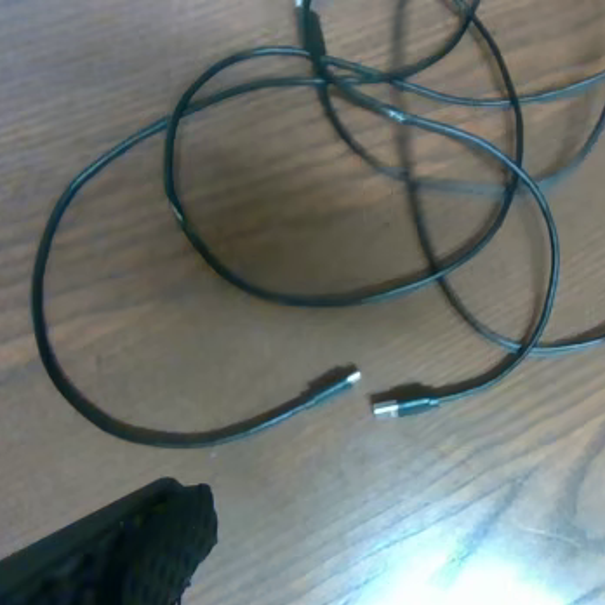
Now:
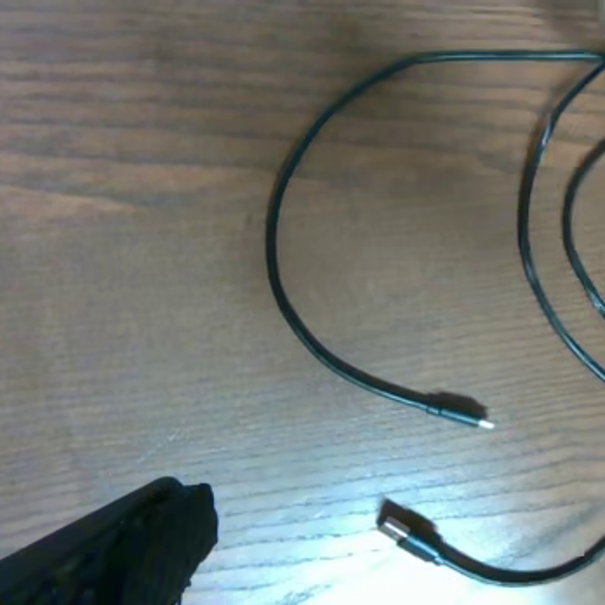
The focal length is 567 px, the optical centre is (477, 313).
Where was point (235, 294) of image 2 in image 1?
[109, 429]
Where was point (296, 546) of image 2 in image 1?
out of view
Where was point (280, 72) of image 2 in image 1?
[83, 223]
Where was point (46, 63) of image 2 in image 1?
out of view
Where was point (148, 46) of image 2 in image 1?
out of view
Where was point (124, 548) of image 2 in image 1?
on the gripper
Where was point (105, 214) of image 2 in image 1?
out of view
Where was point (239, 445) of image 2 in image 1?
hidden
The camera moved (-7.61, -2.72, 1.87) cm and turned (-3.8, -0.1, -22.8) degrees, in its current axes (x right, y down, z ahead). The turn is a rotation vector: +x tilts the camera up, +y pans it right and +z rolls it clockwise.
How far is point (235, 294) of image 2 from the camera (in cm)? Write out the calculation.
Same point in image 1: (109, 429)
Lens distortion: small
Without the rotation = (109, 429) rotated by (3.8, 0.1, 22.8) degrees = (103, 241)
Disparity in x = 103 - 235 = -132 px
Pixels from centre = 103 - 477 = -374 px
Depth = (focal length * move right - pixels from centre * move ahead) / disparity = (567 * (-7.61) - (-374) * 1.87) / (-132) = (-4314.87 - (-699.38)) / (-132) = -3615.49 / (-132) = 27.4 cm
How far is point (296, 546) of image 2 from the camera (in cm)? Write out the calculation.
Same point in image 1: out of view, so can't triangulate
Estimated depth: about 26.4 cm
